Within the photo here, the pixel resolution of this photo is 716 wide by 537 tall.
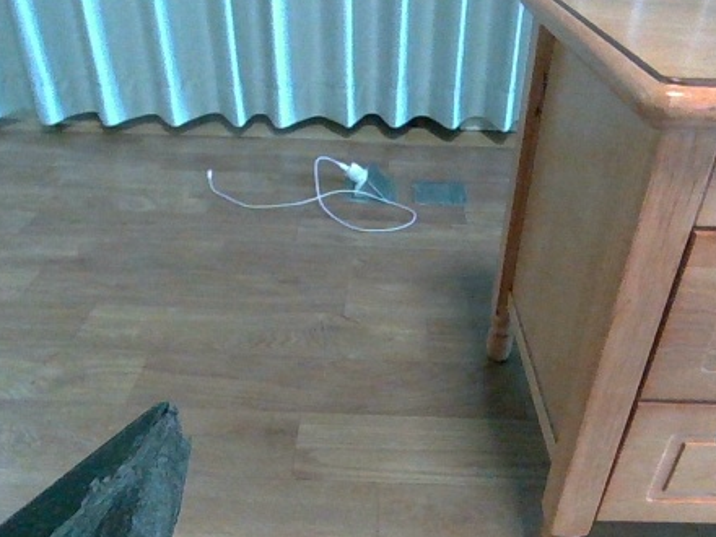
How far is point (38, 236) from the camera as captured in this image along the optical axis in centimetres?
124.1

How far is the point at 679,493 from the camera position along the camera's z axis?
547 mm

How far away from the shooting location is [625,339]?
0.458 metres

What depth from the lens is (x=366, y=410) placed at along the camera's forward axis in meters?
0.863

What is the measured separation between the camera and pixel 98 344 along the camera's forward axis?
0.975 m

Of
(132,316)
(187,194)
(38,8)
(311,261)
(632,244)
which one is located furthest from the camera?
(38,8)

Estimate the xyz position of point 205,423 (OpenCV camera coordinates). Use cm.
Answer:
(-19.7, 20.2, 84.1)

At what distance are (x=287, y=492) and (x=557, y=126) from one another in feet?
1.635

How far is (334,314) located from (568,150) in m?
0.538

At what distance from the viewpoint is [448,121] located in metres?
1.695

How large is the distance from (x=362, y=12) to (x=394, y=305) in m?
0.834

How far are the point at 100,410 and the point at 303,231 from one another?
0.544 m

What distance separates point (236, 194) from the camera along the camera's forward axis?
141.4 centimetres

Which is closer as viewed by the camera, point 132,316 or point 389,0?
point 132,316

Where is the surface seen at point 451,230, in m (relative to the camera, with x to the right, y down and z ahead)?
(0.188, -0.076, 1.300)

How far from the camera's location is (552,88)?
664 mm

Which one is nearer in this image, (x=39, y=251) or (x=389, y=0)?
(x=39, y=251)

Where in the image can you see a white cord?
(326,197)
